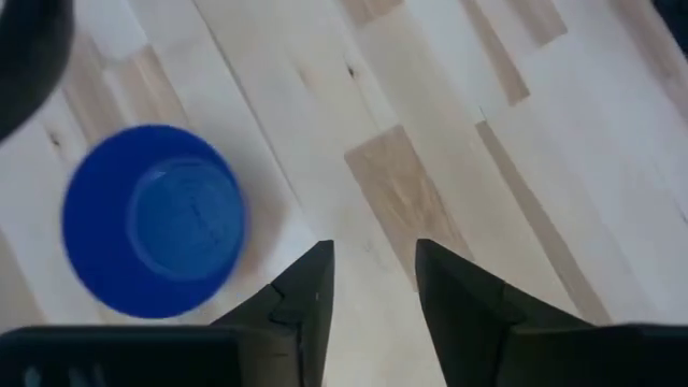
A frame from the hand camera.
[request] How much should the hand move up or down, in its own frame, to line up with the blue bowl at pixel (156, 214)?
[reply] It's 47mm down in the gripper's frame.
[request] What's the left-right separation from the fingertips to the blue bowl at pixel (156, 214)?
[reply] 155mm to the left, roughly.
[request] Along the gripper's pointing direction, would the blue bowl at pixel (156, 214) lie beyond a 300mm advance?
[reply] No.
